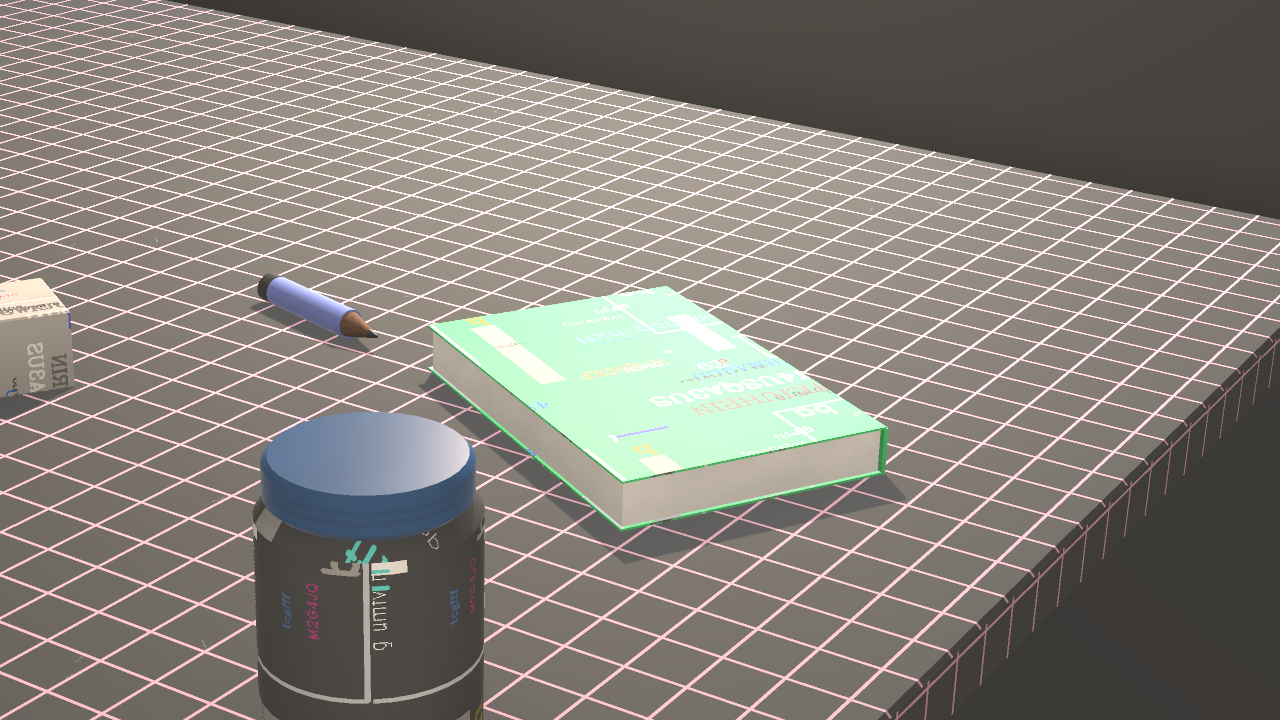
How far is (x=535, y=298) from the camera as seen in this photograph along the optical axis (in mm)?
1124

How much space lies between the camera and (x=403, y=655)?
0.69m

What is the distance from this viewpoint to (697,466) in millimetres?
895

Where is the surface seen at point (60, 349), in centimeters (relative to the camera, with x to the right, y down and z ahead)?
(-25.4, -0.5, 99.3)

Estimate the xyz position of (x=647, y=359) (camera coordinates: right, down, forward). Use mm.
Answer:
(3, 0, 996)

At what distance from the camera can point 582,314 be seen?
1.04 m

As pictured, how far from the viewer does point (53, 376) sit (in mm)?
995

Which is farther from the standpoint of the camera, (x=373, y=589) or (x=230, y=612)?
(x=230, y=612)

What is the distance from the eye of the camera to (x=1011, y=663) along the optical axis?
4.803 feet

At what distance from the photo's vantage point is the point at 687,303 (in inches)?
41.83

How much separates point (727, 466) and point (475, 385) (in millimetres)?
142

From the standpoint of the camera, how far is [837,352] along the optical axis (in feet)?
3.51

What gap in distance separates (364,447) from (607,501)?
208 millimetres

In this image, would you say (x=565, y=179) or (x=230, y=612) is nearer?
(x=230, y=612)

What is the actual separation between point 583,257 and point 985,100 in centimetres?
30.8

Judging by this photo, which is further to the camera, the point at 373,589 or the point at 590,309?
the point at 590,309

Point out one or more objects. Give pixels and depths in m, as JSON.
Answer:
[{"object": "book", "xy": [654, 406], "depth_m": 0.948}]

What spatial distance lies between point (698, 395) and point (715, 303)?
171 millimetres
